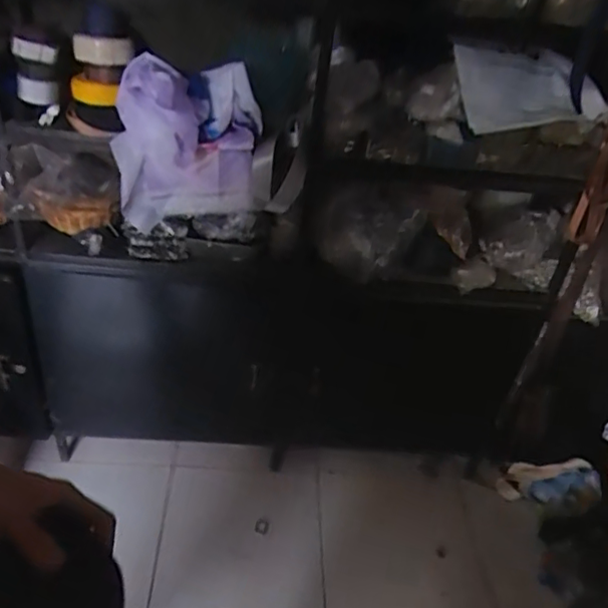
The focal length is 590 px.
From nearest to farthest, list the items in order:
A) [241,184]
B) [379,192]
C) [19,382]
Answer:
[241,184] → [379,192] → [19,382]

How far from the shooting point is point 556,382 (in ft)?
4.713

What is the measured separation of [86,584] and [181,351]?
1079 mm

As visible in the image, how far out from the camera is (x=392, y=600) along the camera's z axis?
143.7 centimetres

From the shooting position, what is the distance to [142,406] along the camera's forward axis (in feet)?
4.949

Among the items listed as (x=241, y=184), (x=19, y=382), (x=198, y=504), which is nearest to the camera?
(x=241, y=184)

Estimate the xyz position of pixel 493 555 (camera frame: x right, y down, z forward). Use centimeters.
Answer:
(46.1, 61.2, 144.5)

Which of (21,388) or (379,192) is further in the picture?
(21,388)

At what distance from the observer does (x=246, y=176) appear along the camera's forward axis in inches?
41.13

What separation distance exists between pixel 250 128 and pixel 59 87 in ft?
1.085

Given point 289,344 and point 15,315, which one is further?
point 289,344

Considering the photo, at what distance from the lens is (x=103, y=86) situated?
100.1 centimetres

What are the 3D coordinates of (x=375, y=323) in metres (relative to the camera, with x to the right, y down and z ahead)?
(0.166, 0.045, 1.376)

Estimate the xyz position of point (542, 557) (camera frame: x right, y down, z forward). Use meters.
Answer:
(0.565, 0.601, 1.408)

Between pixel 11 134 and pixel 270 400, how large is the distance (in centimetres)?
84.1

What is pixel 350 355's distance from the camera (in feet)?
4.755

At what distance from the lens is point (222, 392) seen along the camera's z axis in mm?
1510

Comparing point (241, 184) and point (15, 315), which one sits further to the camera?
point (15, 315)

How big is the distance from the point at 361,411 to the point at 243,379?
319mm

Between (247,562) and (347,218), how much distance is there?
0.872 metres

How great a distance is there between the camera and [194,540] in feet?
4.754

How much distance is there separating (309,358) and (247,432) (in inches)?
10.97

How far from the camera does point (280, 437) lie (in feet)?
5.134
